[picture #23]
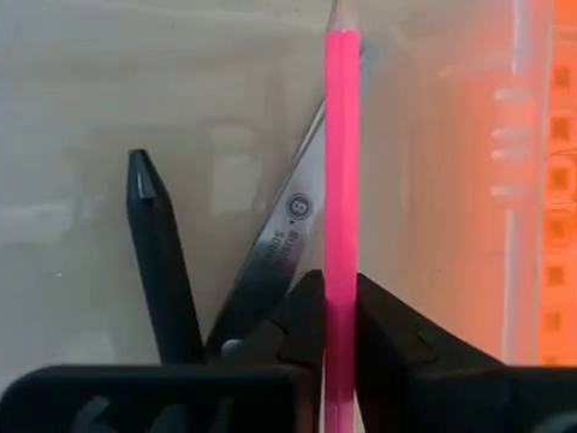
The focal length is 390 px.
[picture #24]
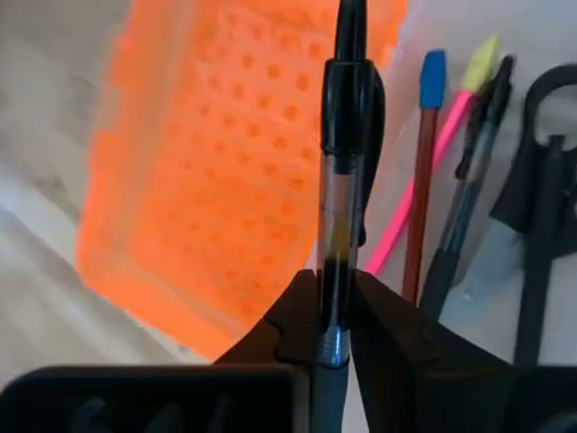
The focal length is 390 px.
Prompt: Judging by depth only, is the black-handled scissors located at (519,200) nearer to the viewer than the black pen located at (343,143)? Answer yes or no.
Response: No.

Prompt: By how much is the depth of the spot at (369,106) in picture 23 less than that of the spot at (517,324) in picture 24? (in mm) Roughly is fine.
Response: 73mm.

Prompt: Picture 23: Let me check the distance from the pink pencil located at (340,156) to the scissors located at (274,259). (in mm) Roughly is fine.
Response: 34mm.

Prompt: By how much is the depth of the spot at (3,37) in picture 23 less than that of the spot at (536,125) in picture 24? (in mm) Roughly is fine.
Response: 83mm.

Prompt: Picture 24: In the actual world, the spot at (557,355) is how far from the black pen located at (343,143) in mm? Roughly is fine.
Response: 164mm.

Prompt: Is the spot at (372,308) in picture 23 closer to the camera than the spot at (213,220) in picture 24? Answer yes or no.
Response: Yes.

